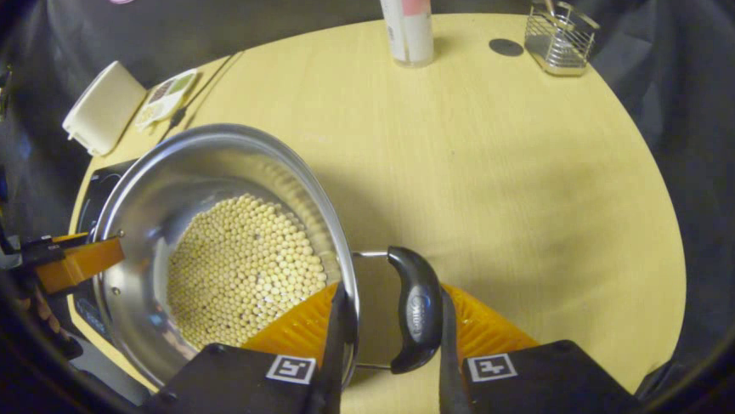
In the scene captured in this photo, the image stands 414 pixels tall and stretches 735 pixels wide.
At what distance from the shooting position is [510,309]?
0.20 m

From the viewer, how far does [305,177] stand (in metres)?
0.16

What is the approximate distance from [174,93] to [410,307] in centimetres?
61.8

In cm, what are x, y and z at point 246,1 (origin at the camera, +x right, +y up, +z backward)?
(-24.9, 43.2, -33.8)

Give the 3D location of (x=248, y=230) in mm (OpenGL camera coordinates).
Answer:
(-108, -27, -229)

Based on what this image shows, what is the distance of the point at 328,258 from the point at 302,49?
1.427 feet

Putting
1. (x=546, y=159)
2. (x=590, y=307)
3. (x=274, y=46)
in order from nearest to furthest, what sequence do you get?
1. (x=590, y=307)
2. (x=546, y=159)
3. (x=274, y=46)

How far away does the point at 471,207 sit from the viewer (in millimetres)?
247

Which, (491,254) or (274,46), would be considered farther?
(274,46)

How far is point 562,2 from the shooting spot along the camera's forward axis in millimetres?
217

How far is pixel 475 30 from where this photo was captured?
0.35m

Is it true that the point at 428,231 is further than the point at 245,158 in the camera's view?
Yes

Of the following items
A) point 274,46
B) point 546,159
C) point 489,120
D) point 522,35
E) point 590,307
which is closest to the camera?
point 590,307

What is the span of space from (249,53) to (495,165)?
21.21 inches

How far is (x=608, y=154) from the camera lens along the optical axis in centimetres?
22.7

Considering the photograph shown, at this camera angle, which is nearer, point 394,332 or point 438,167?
point 394,332

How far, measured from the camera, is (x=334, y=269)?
0.19 m

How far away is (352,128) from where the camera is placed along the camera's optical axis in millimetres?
312

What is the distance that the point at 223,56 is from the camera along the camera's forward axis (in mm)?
466

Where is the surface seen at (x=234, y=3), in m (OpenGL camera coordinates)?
(-0.276, 0.432, -0.338)

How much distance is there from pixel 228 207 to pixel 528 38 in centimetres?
48.5

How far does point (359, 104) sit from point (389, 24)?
0.13m

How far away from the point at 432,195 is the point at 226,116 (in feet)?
1.15
